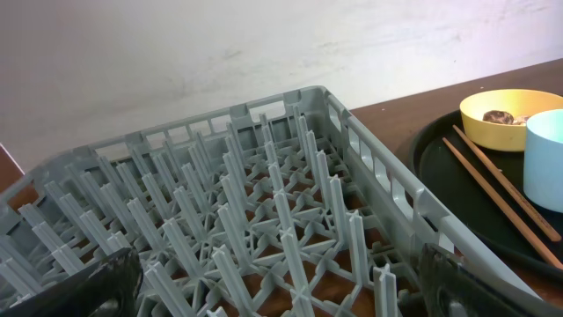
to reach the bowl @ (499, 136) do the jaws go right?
yes
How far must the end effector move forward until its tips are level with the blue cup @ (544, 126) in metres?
0.201m
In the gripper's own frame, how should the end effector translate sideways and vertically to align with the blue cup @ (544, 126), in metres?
0.265m right, then 0.024m down
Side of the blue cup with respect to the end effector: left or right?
right
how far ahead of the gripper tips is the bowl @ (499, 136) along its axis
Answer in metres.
0.273m
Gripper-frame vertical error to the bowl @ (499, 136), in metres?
0.063m down
